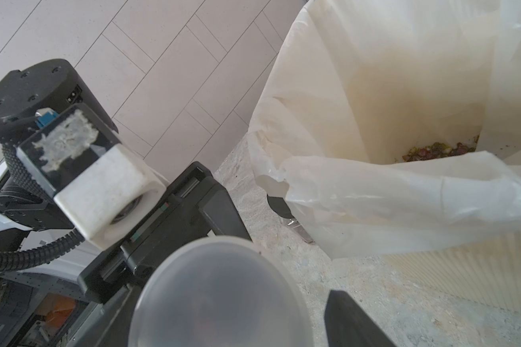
- The frosted cap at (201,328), left of the hand or right of it? Tell me briefly.
- That's left.
